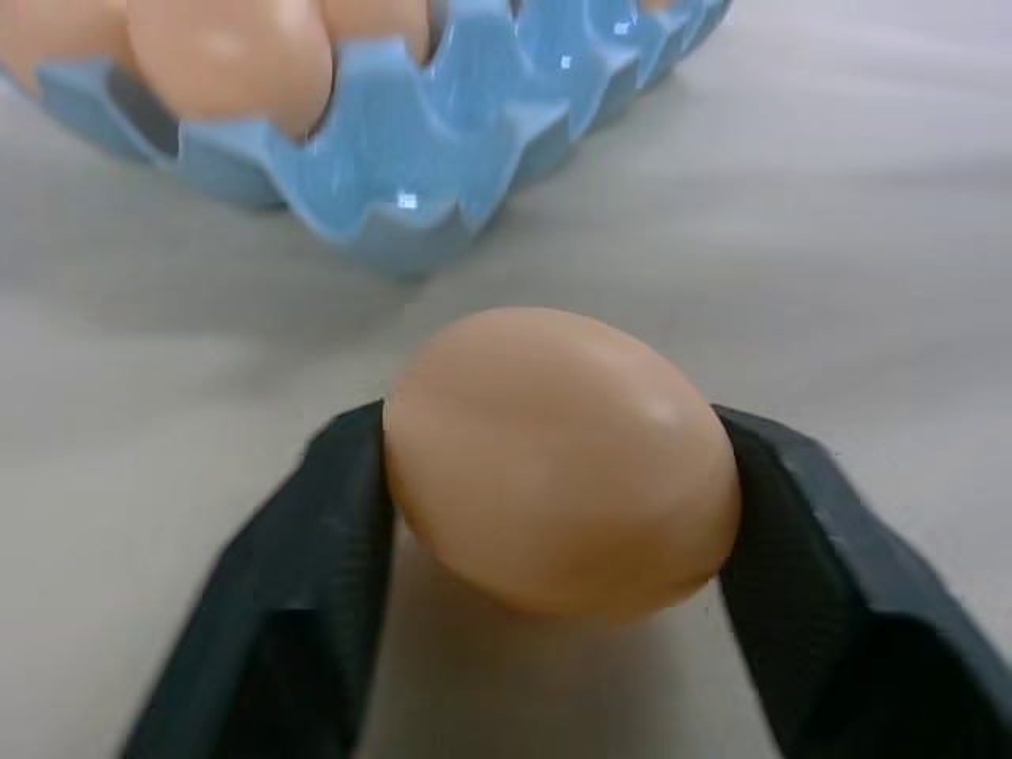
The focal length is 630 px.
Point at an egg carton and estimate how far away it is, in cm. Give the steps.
Position in the image: (416, 157)
Endpoints: (383, 39), (420, 274)
Size in the image = √((420 - 383)² + (274 - 39)²) = 238 px
Actual size ≈ 5.1 cm
Distance = focal length × actual size / size in the image = 630 × 5.1 / 238 = 13.5 cm
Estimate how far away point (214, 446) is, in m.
0.105
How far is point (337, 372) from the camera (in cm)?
12.1
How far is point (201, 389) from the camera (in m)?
0.116
